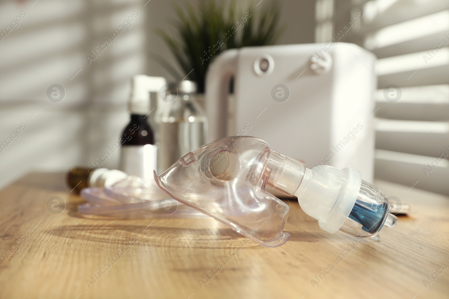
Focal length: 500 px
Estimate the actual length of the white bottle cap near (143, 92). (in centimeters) about 4.9cm
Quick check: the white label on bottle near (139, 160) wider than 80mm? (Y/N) N
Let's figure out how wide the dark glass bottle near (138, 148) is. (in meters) about 0.042m
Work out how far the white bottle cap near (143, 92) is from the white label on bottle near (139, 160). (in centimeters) about 8.1cm
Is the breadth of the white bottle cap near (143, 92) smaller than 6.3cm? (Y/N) Y
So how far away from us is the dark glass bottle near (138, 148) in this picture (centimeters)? about 57.7cm
